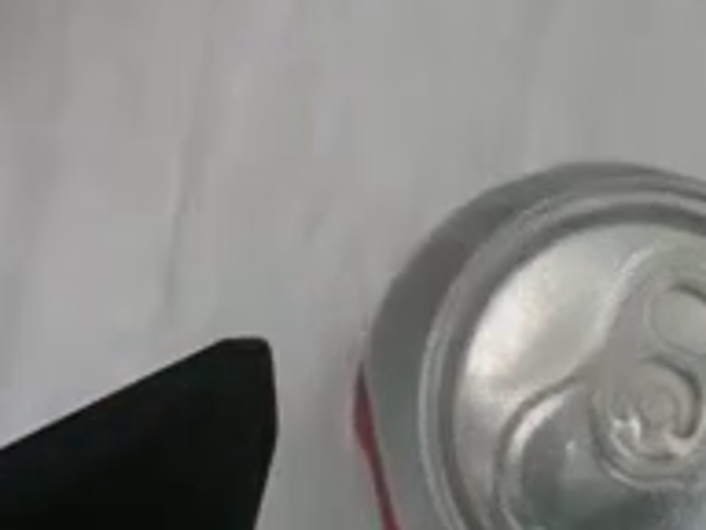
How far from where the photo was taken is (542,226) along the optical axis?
0.442ft

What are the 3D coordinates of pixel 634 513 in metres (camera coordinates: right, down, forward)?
(0.031, 0.027, 0.127)

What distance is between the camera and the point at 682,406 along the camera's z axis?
0.129m

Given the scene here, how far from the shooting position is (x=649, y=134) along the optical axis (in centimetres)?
26.8

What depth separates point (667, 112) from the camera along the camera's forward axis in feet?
0.883

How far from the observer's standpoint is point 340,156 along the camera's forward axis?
262 mm

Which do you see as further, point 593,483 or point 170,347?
point 170,347

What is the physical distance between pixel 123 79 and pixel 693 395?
0.166 m

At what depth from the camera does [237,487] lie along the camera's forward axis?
0.337ft

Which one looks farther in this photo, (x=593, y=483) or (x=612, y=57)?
(x=612, y=57)

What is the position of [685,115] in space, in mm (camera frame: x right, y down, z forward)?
(78, -35, 269)

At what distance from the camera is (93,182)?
257 millimetres

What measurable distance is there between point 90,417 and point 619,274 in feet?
0.207

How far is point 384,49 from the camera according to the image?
266 mm

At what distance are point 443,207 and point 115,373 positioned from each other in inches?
2.93

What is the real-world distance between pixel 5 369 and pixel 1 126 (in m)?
0.049

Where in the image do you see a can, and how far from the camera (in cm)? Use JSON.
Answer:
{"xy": [615, 432], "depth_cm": 12.8}
